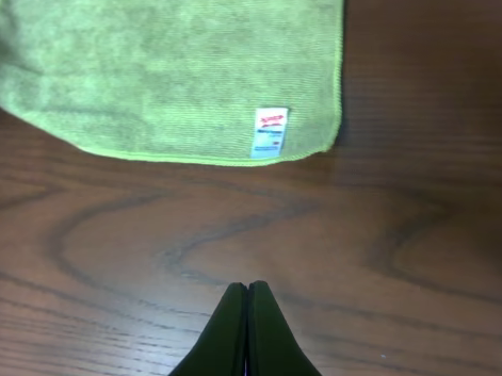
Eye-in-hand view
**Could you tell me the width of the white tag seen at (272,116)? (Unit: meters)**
0.020 m

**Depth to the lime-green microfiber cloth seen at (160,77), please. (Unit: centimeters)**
26.4 cm

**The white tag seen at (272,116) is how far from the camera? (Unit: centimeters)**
24.1 cm

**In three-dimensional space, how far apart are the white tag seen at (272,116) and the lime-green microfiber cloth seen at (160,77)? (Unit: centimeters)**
9.4 cm

